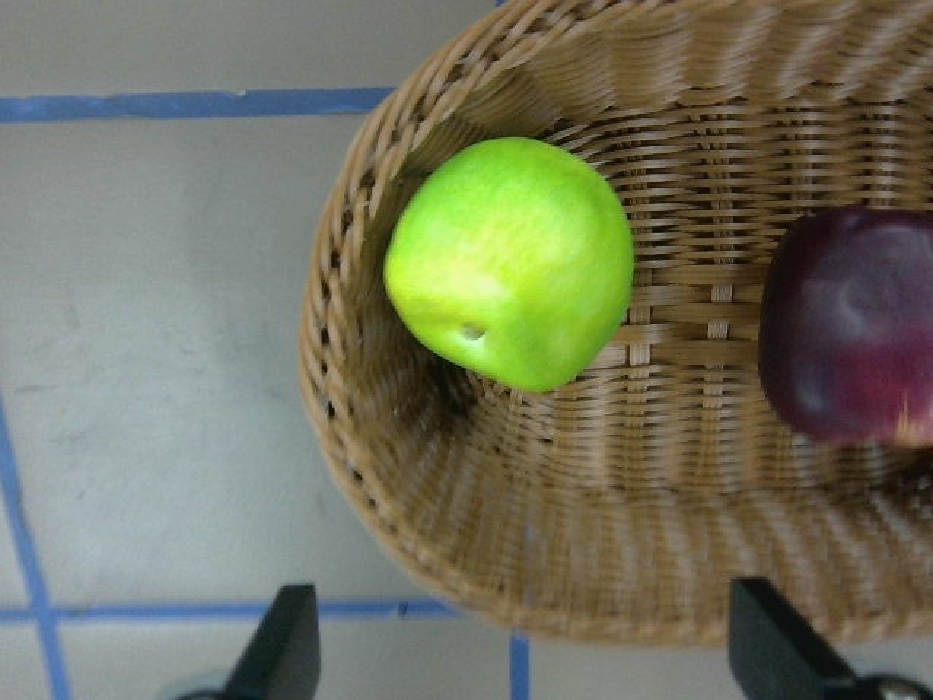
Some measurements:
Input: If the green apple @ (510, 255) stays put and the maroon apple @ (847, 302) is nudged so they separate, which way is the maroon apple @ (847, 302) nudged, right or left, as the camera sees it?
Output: Right.
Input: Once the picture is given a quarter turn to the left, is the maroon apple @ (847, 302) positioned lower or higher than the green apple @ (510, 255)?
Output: Higher.
